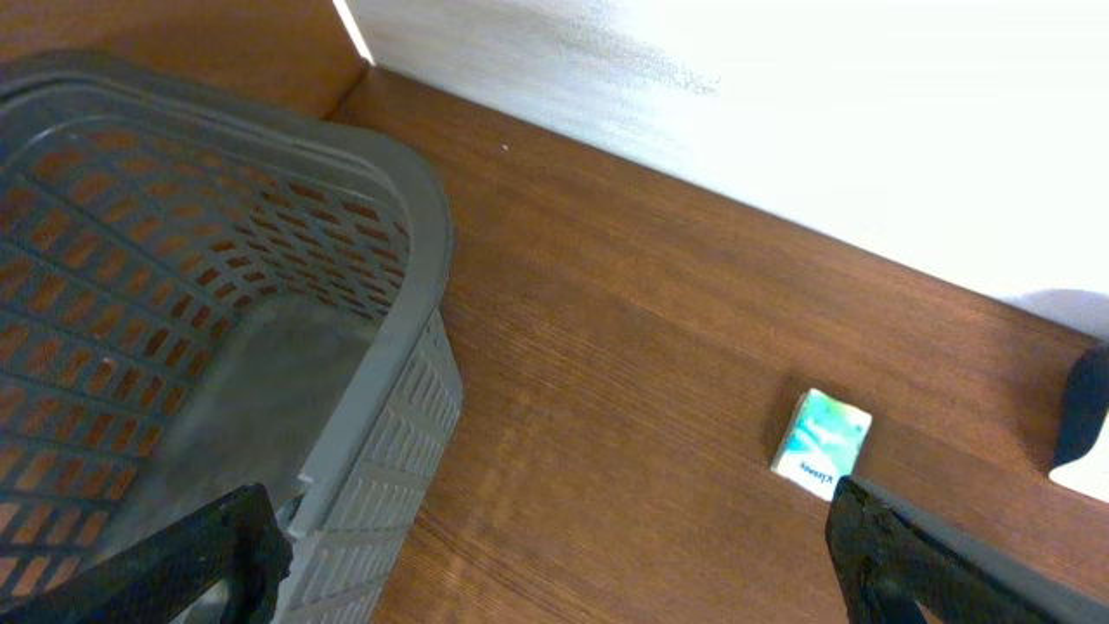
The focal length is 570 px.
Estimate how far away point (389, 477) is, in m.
0.336
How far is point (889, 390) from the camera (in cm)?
49.2
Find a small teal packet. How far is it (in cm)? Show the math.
Pixel: (829, 425)
Endpoints: (803, 486), (840, 402)
Size in the image = sqrt((840 - 803)^2 + (486 - 402)^2) = 92 px
Real size ≈ 7.6 cm
Distance from the camera = focal length * real size / size in the image = 570 * 7.6 / 92 = 47.1 cm
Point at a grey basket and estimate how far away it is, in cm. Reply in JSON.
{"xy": [226, 227], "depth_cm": 43.1}
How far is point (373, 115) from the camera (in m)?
0.656
